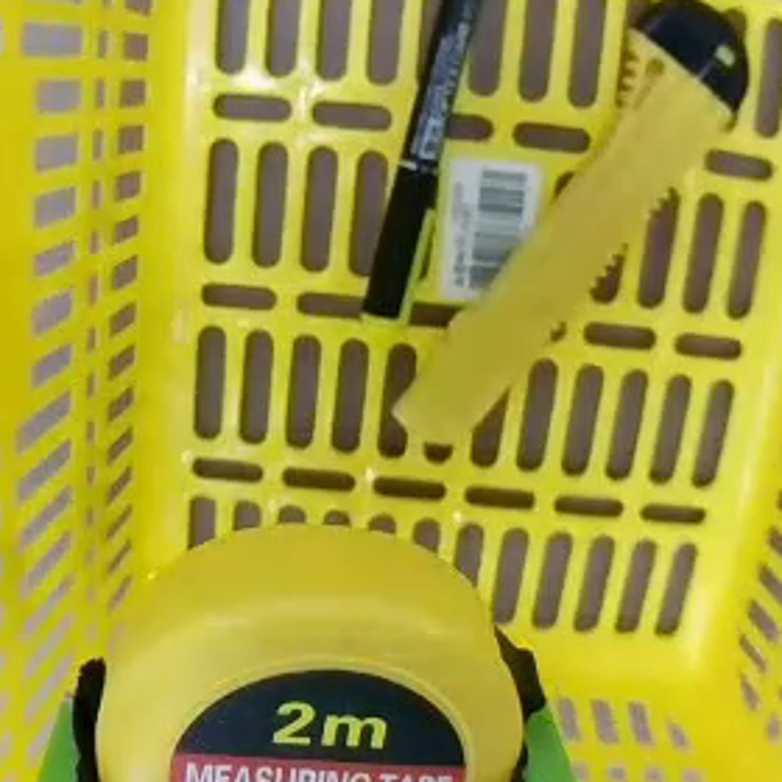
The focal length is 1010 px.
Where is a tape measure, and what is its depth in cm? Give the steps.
Location: (308, 730)
Edge pixels: (102, 707), (521, 721)
Size in pixels = sqrt((521 - 102)**2 + (721 - 707)**2) = 419 px
Physical size ~ 5.1 cm
Distance from the camera = focal length * physical size / size in pixels = 1010 * 5.1 / 419 = 12.3 cm
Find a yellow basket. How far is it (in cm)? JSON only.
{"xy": [4, 48], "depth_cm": 17.5}
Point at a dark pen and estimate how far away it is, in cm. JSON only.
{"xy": [409, 222], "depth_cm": 26.6}
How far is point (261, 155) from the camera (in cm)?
27.5
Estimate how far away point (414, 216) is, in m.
0.266
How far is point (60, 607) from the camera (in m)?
0.249
